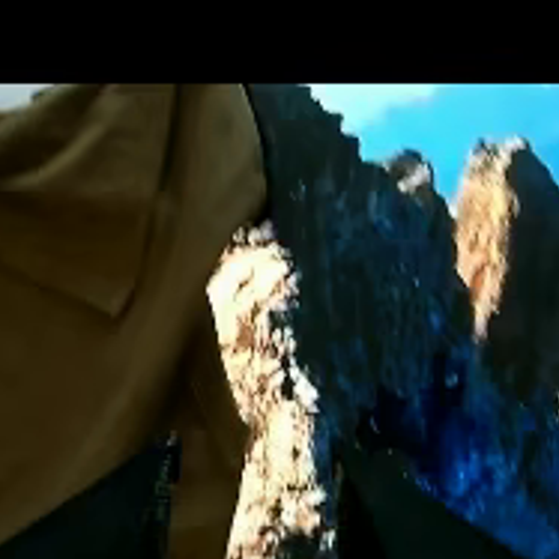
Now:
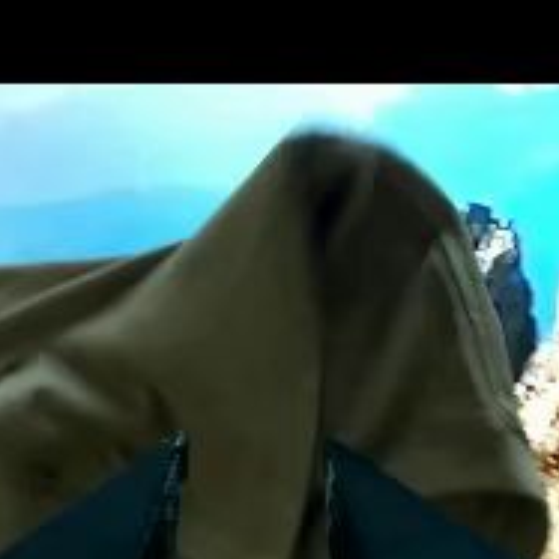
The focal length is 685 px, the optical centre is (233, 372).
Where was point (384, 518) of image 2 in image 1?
on the gripper
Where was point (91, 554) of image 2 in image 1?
on the gripper
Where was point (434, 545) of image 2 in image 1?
on the gripper
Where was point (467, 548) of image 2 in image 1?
on the gripper
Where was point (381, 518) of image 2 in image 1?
on the gripper
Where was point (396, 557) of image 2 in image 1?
on the gripper
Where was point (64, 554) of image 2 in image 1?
on the gripper
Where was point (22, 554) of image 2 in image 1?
on the gripper
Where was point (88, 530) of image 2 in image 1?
on the gripper
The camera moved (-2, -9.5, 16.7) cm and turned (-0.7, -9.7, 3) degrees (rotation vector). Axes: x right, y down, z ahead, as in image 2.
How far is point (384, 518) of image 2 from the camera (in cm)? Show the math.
Same point in image 1: it moves with the camera, so can't triangulate
Depth by eye ≈ 12.1 cm
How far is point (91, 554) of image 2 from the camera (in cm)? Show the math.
Same point in image 1: it moves with the camera, so can't triangulate
Depth by eye ≈ 10.6 cm
